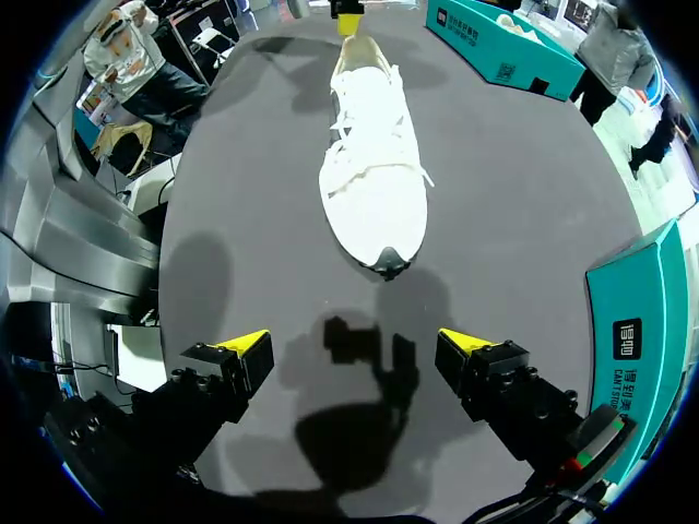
[INFO] 3D distance between pixel (x=246, y=358) and pixel (x=382, y=342): 16 centimeters
[INFO] less depth (pixel (x=187, y=239) vs pixel (x=345, y=418)): pixel (x=345, y=418)
[INFO] pixel (x=543, y=304) camera range: 20 centimeters
[INFO] pixel (x=461, y=75) farther than pixel (x=246, y=358) by: 25 centimeters
[INFO] pixel (x=382, y=342)-to-pixel (x=184, y=173) depth gap: 9 centimeters
[INFO] spatial distance pixel (x=461, y=75) to pixel (x=543, y=304): 44 centimeters
